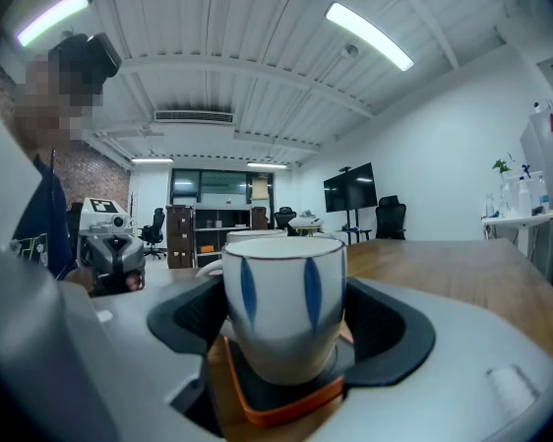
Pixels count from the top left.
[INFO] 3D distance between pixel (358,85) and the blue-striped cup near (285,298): 10.0 feet
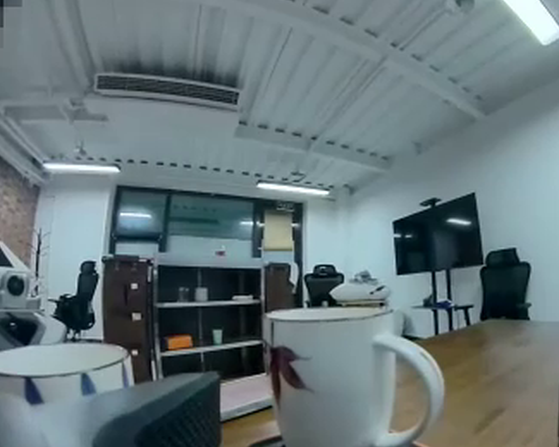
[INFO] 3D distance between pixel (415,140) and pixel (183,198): 14.0 feet
